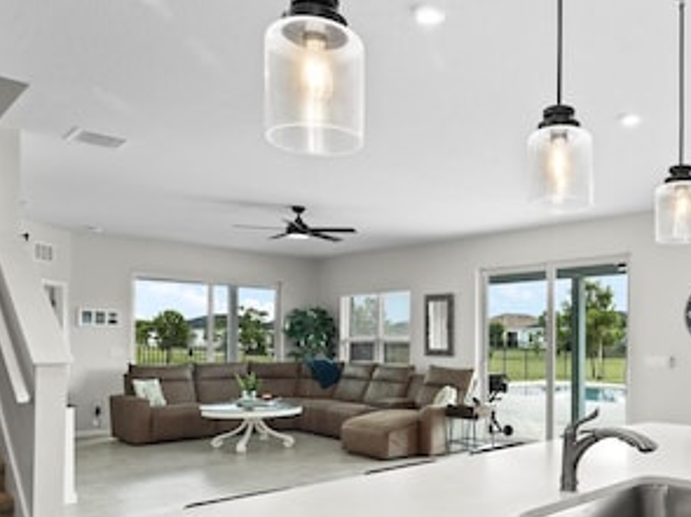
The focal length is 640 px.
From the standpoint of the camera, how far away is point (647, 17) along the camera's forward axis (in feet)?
8.54

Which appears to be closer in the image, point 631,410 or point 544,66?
point 544,66

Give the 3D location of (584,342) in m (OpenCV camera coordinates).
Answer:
(2.67, 0.93, 6.74)

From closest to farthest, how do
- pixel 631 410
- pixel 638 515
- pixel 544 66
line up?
pixel 638 515 → pixel 544 66 → pixel 631 410

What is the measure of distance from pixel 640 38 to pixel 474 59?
0.79 m

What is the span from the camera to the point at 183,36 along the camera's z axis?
10.9ft

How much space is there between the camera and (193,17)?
3.13 metres

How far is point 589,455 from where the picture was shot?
2.17 m

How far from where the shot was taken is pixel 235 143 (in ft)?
16.1

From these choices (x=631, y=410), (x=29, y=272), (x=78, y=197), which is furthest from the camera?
(x=78, y=197)

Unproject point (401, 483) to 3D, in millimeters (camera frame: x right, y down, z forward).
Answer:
(167, 664, 1837)

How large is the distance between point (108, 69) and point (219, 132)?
97cm

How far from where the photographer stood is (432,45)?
3.11 m

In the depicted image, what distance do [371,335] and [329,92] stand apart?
864cm

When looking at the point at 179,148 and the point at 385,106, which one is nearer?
the point at 385,106

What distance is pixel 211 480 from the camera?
5.87m

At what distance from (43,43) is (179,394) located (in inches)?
234

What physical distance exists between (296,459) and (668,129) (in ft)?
15.9

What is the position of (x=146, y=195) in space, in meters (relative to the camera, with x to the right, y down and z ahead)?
(-1.75, -0.53, 6.78)

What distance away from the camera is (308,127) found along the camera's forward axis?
151 centimetres

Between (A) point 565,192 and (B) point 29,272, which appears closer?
(A) point 565,192

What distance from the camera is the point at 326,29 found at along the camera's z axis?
4.70ft

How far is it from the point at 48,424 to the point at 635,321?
4.98 metres
